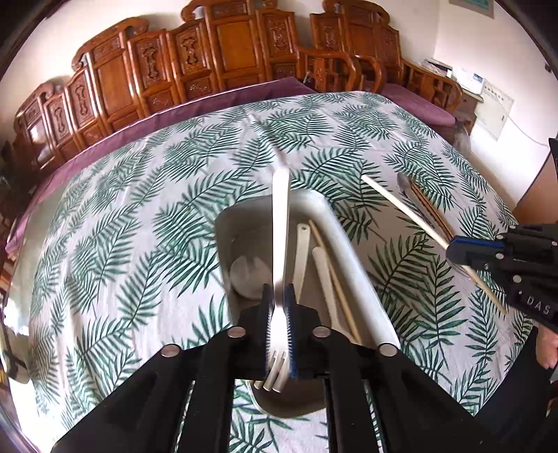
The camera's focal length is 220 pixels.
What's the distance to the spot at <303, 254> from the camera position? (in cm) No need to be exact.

It's about 23 centimetres away.

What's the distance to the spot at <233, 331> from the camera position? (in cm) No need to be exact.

It's about 8 centimetres away.

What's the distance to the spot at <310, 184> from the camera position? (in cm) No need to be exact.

It's about 31 centimetres away.

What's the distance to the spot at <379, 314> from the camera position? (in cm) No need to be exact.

It's about 16 centimetres away.

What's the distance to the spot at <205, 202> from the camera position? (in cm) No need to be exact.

It's about 30 centimetres away.

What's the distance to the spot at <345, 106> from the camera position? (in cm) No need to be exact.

It's about 50 centimetres away.

